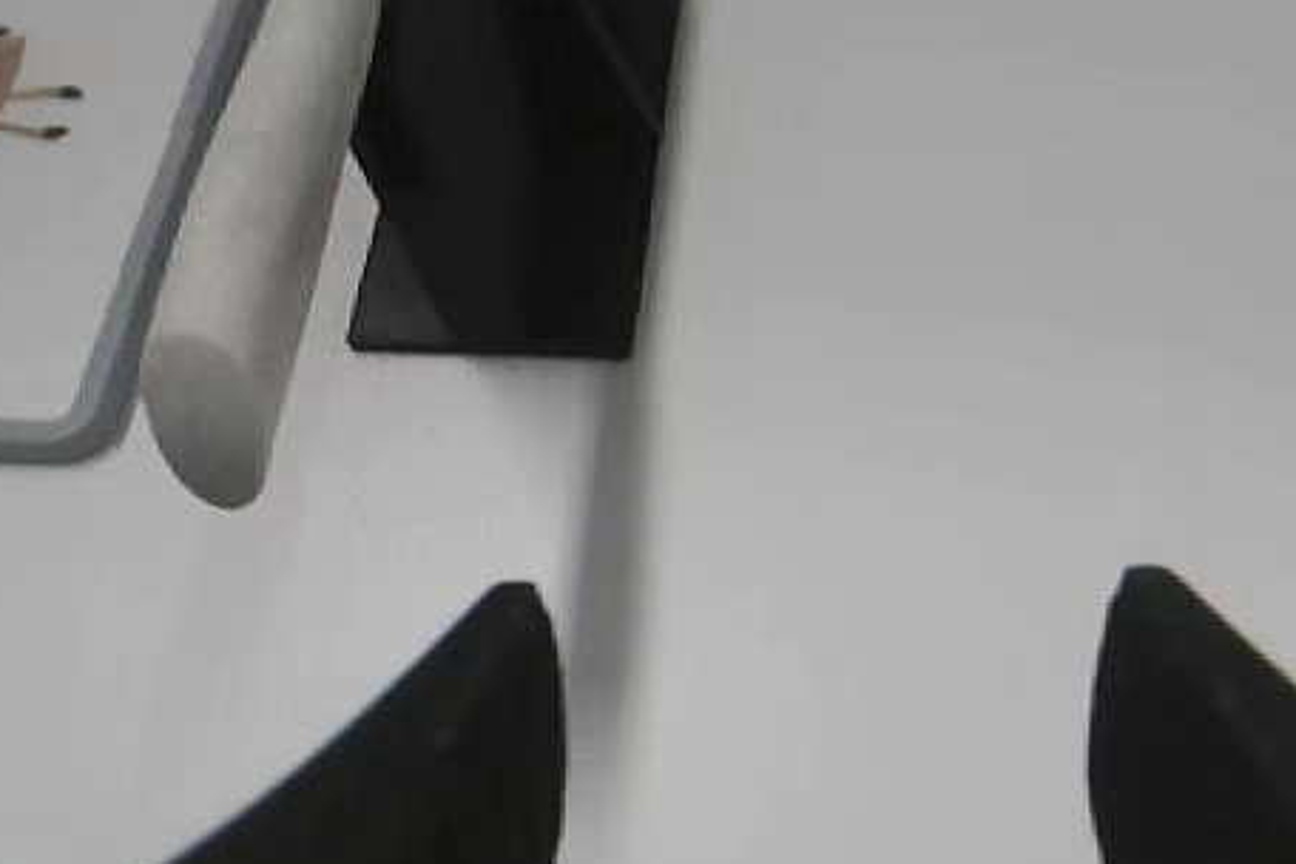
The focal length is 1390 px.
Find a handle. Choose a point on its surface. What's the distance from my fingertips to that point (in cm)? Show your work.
Where the fingertips would meet: at (836, 688), depth ~ 12.1 cm
Handle: at (265, 223), depth ~ 23.1 cm
Forward = object depth - fingertip depth = 23.1 - 12.1 = 11.0 cm
Right of the fingertips ~ -9.5 cm
Down from the fingertips ~ -5.4 cm
Total distance = sqrt(forward**2 + right**2 + down**2) = sqrt(11.0**2 + (-9.5)**2 + (-5.4)**2) = 15.5 cm
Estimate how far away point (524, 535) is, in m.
0.36
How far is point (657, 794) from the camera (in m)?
0.33
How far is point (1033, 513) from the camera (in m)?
0.36
